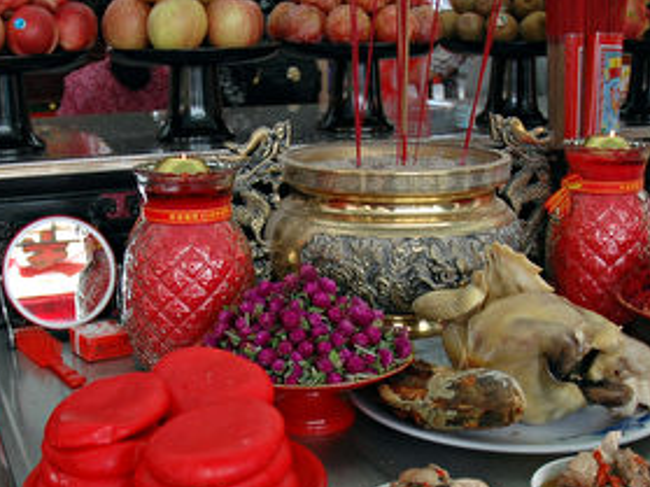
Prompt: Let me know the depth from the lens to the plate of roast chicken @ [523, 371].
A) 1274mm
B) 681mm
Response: A)

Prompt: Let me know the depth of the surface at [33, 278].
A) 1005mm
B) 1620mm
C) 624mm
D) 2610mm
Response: B)

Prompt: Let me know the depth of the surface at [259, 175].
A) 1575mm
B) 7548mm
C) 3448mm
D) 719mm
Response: A)

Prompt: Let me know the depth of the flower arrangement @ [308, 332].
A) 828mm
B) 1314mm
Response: B)

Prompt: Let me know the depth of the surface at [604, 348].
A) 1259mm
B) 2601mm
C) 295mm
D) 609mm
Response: A)

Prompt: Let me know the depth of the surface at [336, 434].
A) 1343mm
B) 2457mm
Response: A)

